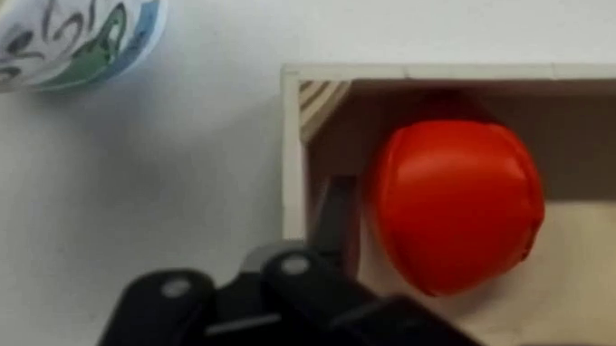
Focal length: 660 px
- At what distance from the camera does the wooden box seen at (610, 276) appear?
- approx. 22.1 centimetres
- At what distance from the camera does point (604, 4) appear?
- approx. 22.1 centimetres
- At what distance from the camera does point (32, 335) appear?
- approx. 23.5 centimetres
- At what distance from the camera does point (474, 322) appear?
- approx. 22.6 centimetres
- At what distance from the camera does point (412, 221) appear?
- approx. 18.2 centimetres
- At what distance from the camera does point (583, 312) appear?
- approx. 22.3 centimetres
